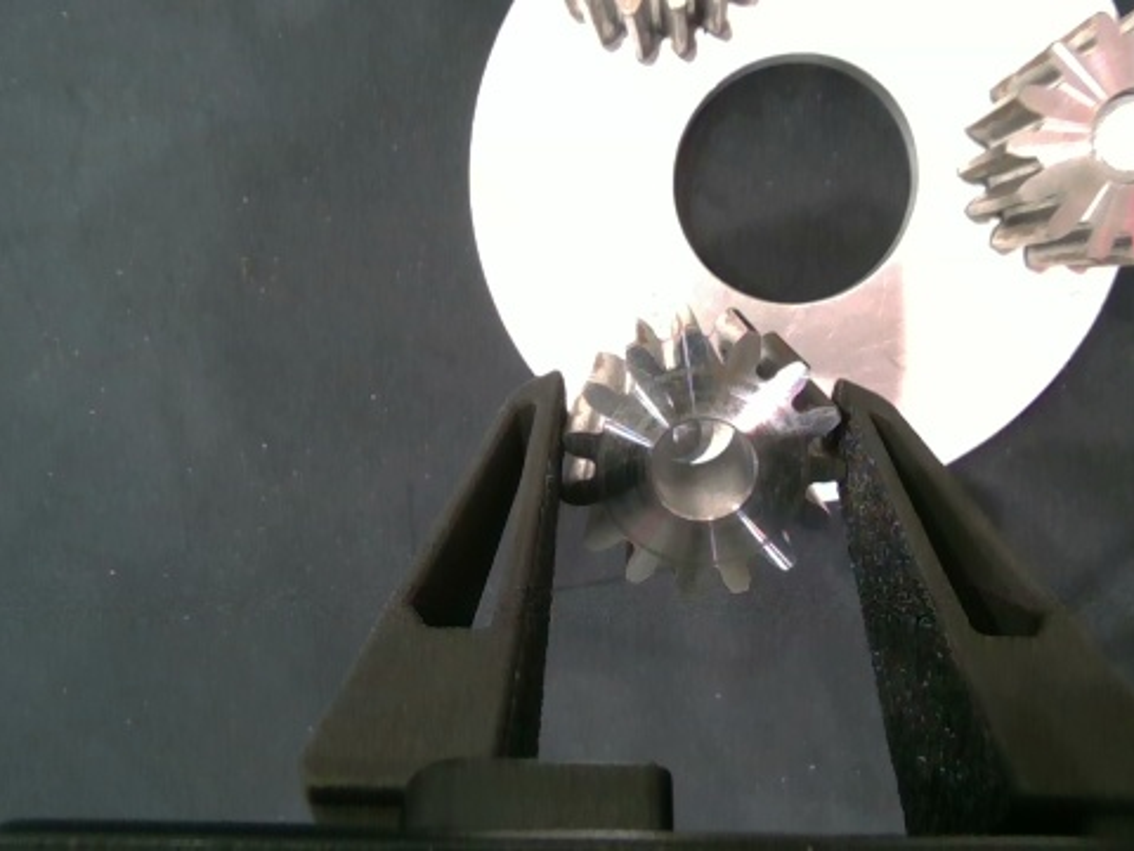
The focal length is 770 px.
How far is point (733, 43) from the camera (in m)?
0.156
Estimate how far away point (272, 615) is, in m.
0.191
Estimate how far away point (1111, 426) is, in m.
0.171
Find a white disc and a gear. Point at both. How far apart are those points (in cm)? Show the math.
White disc: at (955, 329), depth ≈ 16.3 cm
Gear: at (1113, 140), depth ≈ 12.8 cm
Gap across the image ≈ 3.0 cm
Depth gap = 16.3 - 12.8 = 3.5 cm
Straight-line distance = √(gap across the image² + depth gap²) = √(3.0² + 3.5²) = 4.6 cm
